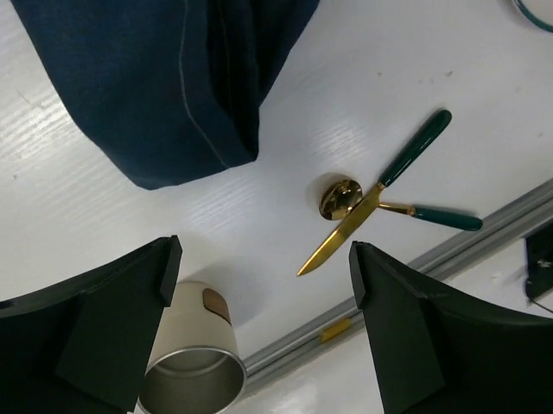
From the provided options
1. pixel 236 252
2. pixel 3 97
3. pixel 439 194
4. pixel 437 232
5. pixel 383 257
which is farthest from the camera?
pixel 437 232

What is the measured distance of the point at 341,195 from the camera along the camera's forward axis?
0.944ft

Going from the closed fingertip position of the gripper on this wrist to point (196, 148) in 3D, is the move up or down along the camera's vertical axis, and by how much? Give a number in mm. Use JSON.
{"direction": "up", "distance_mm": 50}

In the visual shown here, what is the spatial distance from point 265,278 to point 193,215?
94 millimetres

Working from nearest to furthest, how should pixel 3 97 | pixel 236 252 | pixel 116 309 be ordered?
pixel 116 309, pixel 3 97, pixel 236 252

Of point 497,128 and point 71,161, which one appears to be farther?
point 497,128

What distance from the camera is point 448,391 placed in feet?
0.230

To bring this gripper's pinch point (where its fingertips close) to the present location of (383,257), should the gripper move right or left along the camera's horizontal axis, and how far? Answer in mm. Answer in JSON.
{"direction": "right", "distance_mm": 44}

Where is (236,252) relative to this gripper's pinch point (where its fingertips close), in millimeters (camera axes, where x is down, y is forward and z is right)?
(20, 146, -29)

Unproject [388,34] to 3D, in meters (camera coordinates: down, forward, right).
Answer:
(-0.130, 0.248, 0.082)

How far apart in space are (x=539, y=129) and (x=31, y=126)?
16.89 inches

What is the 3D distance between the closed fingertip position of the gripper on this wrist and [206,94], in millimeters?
79

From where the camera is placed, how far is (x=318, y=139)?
26.9 centimetres

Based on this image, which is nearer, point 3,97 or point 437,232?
point 3,97

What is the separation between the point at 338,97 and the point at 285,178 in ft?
0.243

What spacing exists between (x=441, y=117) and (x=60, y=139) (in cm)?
28.9

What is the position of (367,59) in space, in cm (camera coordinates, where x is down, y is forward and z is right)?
(-11.3, 25.2, 6.8)

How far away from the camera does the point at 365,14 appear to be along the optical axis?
23.7 centimetres

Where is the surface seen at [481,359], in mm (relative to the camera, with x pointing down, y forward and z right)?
(26, 58, 35)

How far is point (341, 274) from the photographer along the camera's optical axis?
340 mm

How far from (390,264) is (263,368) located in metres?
0.305

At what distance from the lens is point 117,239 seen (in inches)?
10.29

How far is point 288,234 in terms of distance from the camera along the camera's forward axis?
11.86 inches

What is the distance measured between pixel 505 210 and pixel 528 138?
0.079 m

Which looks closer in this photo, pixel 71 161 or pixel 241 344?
pixel 71 161

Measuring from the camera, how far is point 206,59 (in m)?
0.168

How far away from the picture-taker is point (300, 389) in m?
0.387
